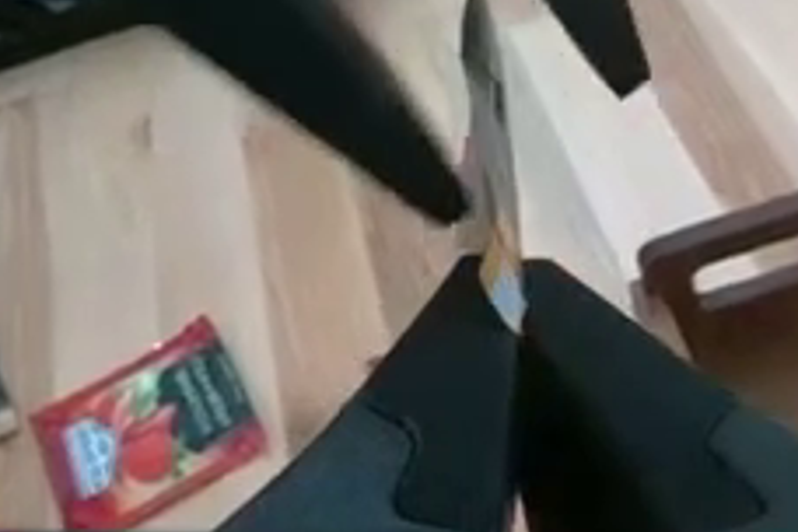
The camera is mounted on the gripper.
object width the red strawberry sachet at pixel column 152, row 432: 7.4 cm
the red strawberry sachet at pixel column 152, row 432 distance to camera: 40.4 cm
